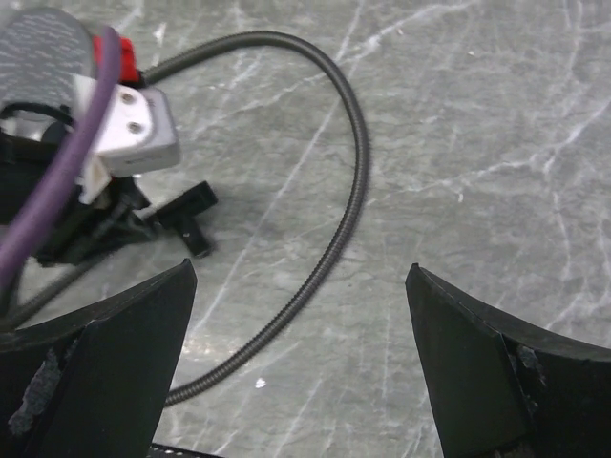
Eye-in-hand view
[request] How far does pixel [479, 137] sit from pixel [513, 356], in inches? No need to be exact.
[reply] 14
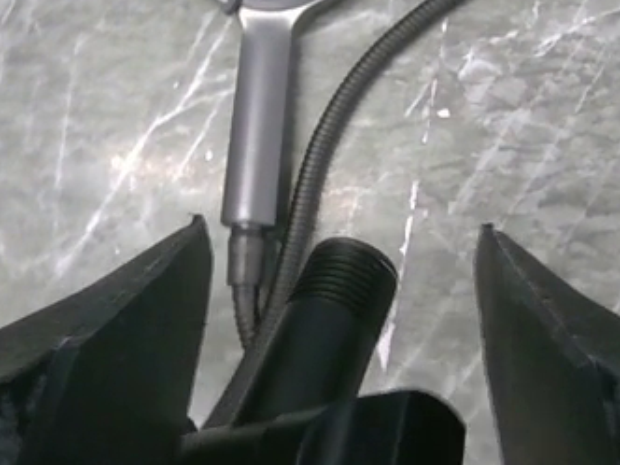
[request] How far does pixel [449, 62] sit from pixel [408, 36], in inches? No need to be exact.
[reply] 1
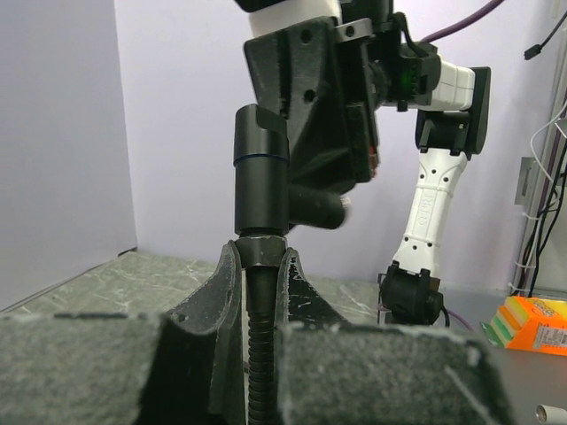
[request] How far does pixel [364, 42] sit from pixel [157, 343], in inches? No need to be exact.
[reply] 8
